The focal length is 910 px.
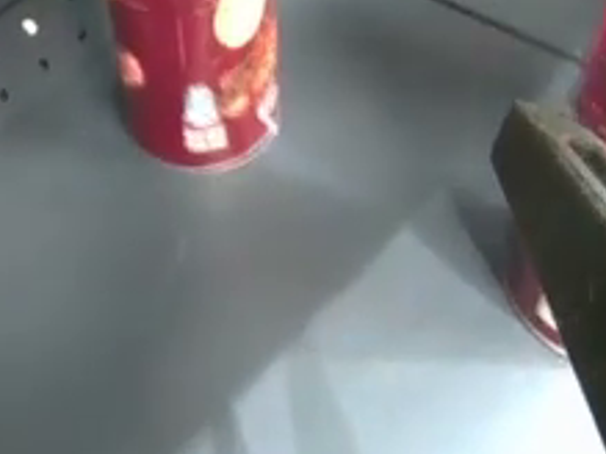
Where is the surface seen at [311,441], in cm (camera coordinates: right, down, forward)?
(0.1, 7.0, 31.3)

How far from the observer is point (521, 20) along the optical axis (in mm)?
441

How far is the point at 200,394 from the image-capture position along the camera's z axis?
0.32 meters

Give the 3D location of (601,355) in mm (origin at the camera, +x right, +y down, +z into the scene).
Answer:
(31, 14, 113)

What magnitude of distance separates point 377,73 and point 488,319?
0.13 meters

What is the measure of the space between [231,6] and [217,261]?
95 mm

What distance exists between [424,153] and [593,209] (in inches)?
10.95

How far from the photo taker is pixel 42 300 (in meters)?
0.34

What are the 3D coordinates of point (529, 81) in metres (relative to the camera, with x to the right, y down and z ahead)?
(0.092, -0.062, 0.419)

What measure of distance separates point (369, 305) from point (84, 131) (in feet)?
0.47

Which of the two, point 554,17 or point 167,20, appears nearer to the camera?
point 167,20

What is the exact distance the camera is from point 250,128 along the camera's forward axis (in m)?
0.38

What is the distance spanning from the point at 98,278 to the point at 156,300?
0.082 ft

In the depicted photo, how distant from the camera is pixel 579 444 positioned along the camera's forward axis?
0.32 metres

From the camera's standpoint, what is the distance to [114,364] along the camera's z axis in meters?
0.33

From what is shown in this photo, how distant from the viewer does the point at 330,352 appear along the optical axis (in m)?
0.33

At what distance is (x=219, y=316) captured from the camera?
0.34 meters

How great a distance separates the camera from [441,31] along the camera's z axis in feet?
1.43
